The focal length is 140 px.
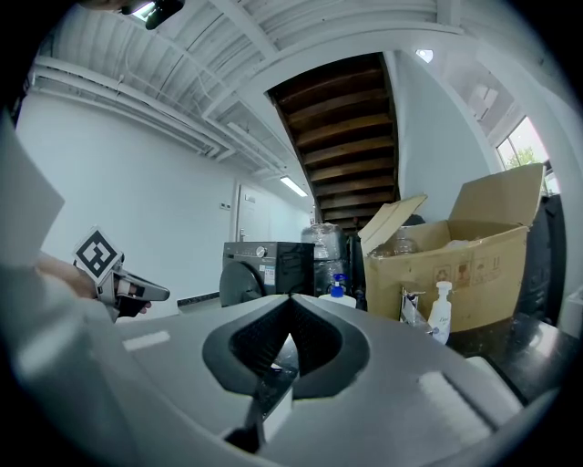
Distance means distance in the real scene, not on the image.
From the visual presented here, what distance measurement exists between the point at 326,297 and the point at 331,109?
1.702 metres

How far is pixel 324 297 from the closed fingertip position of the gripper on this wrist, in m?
0.253

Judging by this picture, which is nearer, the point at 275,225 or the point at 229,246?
the point at 229,246

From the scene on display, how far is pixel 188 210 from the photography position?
5.373ft

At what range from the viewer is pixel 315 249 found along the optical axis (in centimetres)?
149.6

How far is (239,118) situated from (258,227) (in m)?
1.982

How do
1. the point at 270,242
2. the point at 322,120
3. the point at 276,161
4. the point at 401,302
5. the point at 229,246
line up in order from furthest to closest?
the point at 276,161 → the point at 322,120 → the point at 229,246 → the point at 270,242 → the point at 401,302

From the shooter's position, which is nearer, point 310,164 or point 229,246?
point 229,246

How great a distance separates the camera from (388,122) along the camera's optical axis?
1056mm

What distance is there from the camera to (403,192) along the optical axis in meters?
1.703

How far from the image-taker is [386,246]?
22.62 inches

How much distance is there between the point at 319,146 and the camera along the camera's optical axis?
5.218 feet

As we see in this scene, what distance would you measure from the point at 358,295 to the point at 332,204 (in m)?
1.476

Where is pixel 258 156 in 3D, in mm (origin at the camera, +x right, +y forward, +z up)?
(-548, 2044, 1200)

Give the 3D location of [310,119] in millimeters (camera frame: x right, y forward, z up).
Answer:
(207, 1316, 1259)

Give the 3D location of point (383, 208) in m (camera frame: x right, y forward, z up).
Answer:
(0.535, 0.717, 0.128)

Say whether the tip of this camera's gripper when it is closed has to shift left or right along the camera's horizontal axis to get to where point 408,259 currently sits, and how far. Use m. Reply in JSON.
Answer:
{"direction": "right", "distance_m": 0.295}

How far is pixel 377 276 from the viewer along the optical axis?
323mm

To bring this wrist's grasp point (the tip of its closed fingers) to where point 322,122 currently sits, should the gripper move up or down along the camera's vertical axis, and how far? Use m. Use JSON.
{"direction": "up", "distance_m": 1.307}

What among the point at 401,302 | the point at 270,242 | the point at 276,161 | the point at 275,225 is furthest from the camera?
the point at 275,225

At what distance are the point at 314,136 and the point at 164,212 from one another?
2087 mm

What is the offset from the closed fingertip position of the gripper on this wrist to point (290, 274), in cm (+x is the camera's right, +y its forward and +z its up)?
(-0.5, 73.9, -22.4)

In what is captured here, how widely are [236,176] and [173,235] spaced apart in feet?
4.958

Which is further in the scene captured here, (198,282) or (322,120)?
(198,282)

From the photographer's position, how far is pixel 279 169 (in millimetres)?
2532

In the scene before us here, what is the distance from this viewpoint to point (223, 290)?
0.926 m

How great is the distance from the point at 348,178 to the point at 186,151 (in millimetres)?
2415
